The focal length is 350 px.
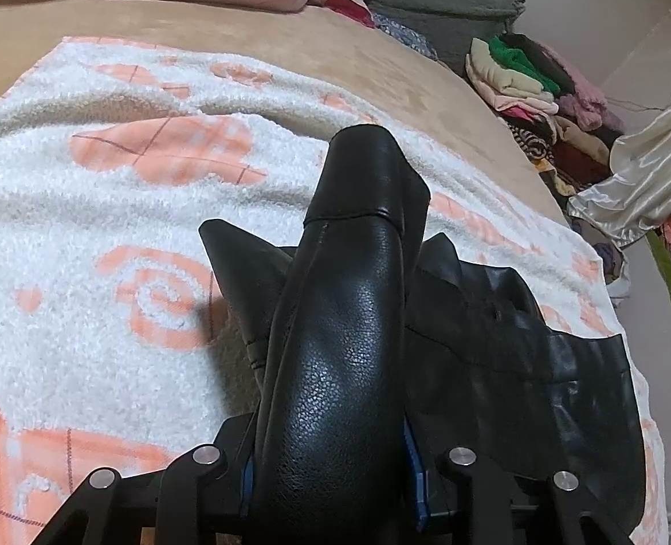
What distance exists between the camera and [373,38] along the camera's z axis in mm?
1036

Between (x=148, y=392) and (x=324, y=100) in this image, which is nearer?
(x=148, y=392)

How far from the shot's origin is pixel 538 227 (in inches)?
23.57

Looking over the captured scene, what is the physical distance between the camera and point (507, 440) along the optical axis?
7.31 inches

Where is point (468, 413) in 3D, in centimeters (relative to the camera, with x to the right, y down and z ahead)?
(7.6, 7.8, 17.9)

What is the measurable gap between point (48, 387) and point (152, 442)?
55mm

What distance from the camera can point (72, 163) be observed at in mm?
178

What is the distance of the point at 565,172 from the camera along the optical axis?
1497 mm

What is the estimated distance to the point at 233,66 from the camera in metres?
0.338

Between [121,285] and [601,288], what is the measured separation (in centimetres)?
86.7

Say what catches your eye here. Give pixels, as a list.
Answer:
- tan bed [379,59]
- large jacket [533,352]

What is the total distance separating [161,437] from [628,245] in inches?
88.12

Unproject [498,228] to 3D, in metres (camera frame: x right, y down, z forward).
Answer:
(0.223, -0.063, 0.446)

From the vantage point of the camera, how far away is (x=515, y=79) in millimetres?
1282

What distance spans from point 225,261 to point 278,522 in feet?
0.346

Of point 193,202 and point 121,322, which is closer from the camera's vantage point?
point 121,322

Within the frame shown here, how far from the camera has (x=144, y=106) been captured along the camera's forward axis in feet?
0.731

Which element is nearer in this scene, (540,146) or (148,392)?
(148,392)
